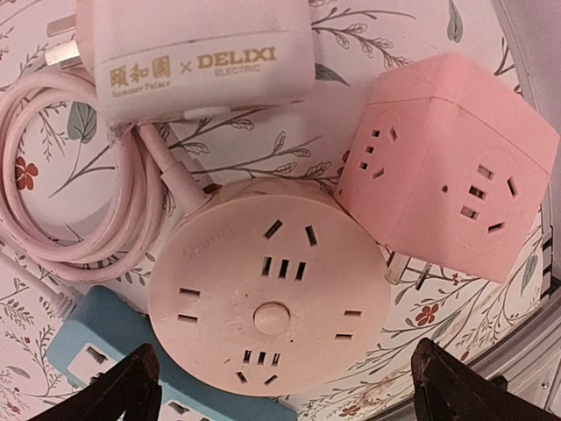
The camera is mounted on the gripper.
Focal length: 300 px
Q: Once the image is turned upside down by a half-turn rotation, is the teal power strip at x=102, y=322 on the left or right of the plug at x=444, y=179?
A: right
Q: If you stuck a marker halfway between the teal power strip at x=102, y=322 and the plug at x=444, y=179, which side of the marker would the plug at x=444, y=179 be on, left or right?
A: right
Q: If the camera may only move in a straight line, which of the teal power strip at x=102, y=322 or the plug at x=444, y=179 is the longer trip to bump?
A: the teal power strip
